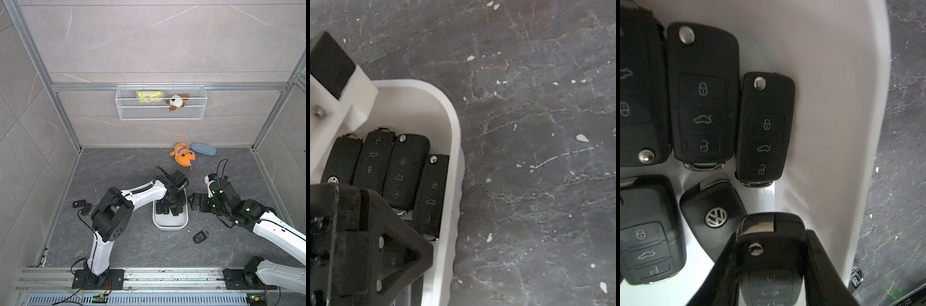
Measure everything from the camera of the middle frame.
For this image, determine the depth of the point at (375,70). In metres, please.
Approx. 0.354 metres.
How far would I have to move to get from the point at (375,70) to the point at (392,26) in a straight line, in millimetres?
Approx. 49 millimetres.
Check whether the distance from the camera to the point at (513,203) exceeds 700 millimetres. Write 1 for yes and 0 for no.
0
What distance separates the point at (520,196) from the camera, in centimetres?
Approx. 27.4 centimetres.
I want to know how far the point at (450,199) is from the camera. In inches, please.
Approx. 8.6 inches.
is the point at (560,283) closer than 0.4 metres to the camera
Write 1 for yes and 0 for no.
1
